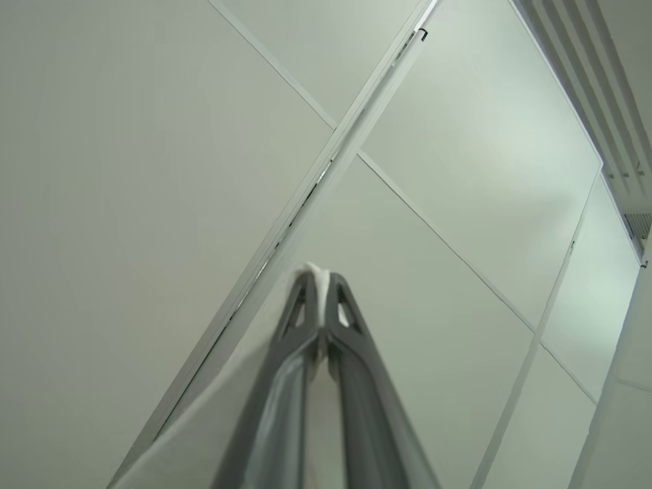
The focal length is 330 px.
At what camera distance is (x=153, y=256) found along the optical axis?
1.777ft

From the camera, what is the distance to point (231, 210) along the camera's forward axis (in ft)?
1.972

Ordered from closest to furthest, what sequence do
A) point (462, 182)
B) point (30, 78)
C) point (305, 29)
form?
point (30, 78) < point (305, 29) < point (462, 182)

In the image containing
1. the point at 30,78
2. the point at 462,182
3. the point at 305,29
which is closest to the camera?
the point at 30,78

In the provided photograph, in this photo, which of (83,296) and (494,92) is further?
(494,92)

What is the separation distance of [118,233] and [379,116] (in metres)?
0.519

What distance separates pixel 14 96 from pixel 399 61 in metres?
0.654

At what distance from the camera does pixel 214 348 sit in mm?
555

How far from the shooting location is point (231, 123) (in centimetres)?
60.8

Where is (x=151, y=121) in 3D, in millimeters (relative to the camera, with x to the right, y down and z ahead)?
(-281, -199, 547)

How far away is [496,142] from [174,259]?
0.771m

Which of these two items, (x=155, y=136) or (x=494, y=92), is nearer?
(x=155, y=136)

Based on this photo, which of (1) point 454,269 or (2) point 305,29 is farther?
(1) point 454,269

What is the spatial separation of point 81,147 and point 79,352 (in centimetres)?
32.4

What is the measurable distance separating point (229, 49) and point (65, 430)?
69.4cm

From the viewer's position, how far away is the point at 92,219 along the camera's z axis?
0.525 m

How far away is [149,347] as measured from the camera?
0.541 metres

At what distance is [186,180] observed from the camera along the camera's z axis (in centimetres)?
57.3

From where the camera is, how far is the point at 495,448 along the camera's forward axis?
828 millimetres

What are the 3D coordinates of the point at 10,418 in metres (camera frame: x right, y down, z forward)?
(-0.482, 0.264, 0.478)

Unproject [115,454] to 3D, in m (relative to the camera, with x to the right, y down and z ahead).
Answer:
(-0.364, 0.363, 0.551)

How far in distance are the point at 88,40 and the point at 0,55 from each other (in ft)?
0.389

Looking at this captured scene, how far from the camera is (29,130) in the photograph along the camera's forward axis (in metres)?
0.482
